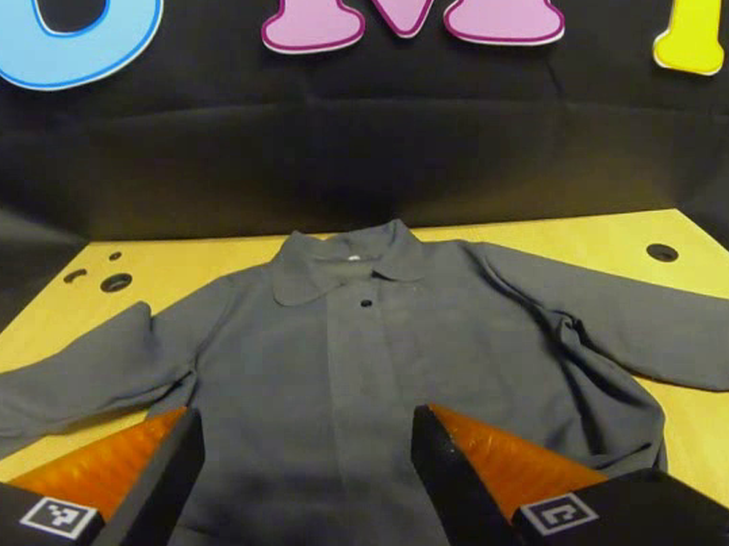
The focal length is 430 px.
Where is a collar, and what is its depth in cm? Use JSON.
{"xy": [387, 241], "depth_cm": 62.7}
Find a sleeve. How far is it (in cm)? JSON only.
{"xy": [116, 369], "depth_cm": 42.2}
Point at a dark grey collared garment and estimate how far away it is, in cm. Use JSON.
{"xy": [380, 322], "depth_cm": 48.8}
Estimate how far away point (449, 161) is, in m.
0.561
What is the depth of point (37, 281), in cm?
76.7
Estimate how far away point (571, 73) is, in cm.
44.4
